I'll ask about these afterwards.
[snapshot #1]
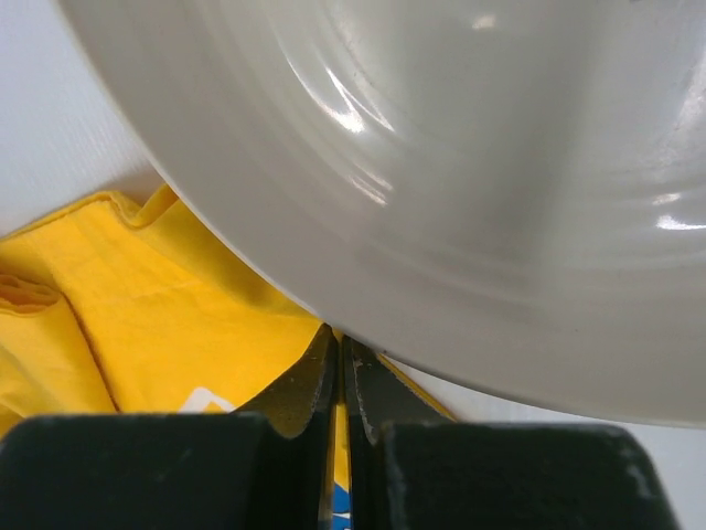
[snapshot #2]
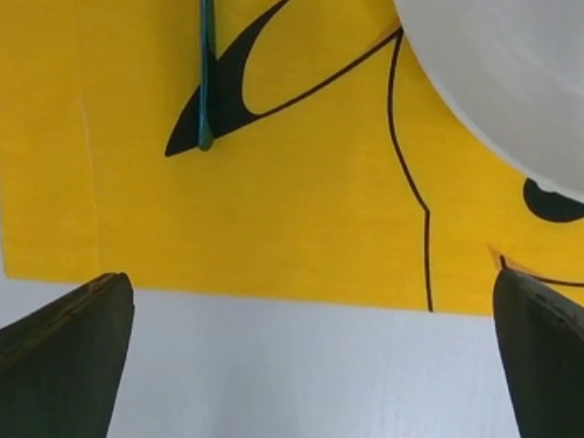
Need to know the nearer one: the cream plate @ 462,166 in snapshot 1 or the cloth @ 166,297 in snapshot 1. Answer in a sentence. Of the two, the cream plate @ 462,166 in snapshot 1 and the cloth @ 166,297 in snapshot 1, the one nearest the camera is the cream plate.
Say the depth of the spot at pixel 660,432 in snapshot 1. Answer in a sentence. The spot at pixel 660,432 in snapshot 1 appears at a camera distance of 121 millimetres.
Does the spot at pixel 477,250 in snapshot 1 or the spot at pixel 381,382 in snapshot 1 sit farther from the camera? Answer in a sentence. Comparing how far the spot at pixel 477,250 in snapshot 1 and the spot at pixel 381,382 in snapshot 1 are from the camera, the farther is the spot at pixel 477,250 in snapshot 1.
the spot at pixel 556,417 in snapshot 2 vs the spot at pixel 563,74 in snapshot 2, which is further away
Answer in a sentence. Given the spot at pixel 556,417 in snapshot 2 and the spot at pixel 563,74 in snapshot 2, the farther one from the lens is the spot at pixel 563,74 in snapshot 2.
